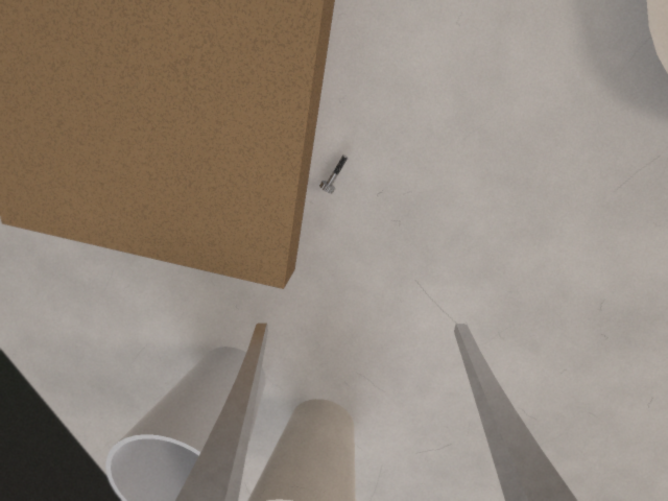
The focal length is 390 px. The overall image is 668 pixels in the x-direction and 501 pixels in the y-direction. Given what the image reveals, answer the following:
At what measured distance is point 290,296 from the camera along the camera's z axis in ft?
0.920

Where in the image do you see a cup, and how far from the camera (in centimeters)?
(176, 424), 22.2 centimeters

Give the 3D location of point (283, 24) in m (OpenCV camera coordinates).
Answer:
(-0.024, -0.108, 0.189)

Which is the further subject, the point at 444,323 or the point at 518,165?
the point at 444,323

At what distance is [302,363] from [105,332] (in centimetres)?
16.3

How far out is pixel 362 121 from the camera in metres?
0.229

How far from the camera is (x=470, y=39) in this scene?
0.205 metres

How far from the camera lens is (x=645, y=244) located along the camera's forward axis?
0.230m

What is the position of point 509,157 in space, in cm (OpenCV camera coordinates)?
(10.0, -5.3, 22.4)

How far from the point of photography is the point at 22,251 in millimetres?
302

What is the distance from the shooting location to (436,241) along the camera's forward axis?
249 mm

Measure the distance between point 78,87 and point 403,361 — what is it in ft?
0.868

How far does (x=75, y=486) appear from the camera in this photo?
1866 mm

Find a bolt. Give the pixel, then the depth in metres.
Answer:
(333, 176), 0.236 metres

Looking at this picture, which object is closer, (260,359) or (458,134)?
(260,359)

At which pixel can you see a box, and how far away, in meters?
[164,126], 0.217 meters

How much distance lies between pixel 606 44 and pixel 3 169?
13.64 inches

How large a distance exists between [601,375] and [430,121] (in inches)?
8.10

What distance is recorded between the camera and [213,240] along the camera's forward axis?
0.782 ft
